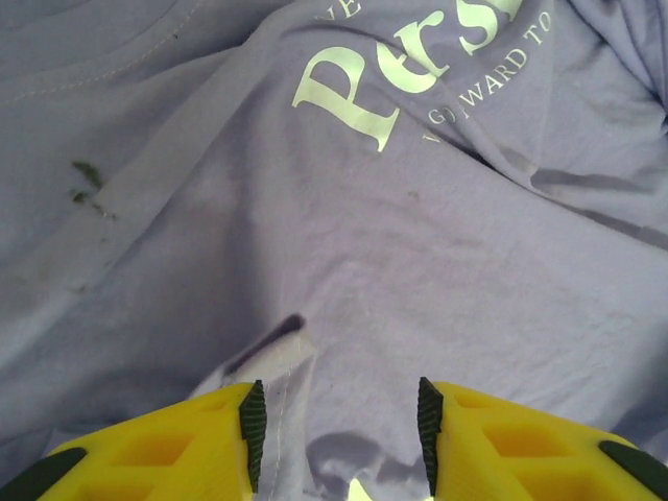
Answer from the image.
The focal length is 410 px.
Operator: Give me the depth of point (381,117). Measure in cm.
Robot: 18.9 cm
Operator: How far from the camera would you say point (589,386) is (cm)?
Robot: 26.9 cm
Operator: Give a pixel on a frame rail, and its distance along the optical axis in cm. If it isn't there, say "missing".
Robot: missing
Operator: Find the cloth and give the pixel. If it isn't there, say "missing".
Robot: (418,262)
